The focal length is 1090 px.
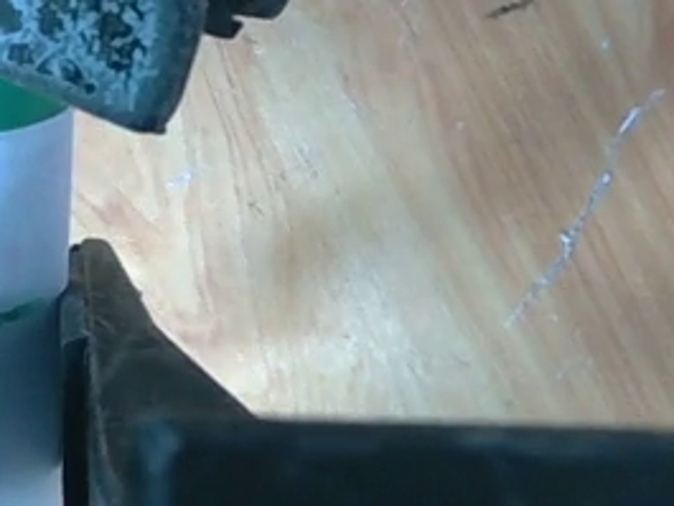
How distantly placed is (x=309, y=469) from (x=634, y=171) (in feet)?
0.50

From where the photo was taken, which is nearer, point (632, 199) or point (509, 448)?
point (509, 448)

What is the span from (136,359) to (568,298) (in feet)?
0.34

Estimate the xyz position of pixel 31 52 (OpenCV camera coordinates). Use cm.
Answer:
(-2.3, -1.5, 7.9)

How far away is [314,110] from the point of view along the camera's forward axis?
0.19m

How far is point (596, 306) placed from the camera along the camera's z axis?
0.19 metres

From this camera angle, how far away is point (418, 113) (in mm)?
186

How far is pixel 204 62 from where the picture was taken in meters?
0.19

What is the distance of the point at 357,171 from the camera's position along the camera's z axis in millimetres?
192

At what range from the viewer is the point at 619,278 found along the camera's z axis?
0.18m

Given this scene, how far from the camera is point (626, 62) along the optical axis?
0.575 feet

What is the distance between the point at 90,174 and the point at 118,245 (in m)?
0.01

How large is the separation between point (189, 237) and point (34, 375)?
0.09 metres

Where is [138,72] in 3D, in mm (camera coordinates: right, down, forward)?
(-14, -13, 78)

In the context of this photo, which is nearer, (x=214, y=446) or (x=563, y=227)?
(x=214, y=446)

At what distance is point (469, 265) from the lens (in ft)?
0.63

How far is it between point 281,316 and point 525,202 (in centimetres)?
4.8

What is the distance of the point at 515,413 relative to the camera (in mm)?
197

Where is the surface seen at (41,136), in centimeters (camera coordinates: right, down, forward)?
(-2.9, -1.1, 10.5)

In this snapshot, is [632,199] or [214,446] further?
[632,199]

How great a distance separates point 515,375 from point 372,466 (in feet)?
0.53
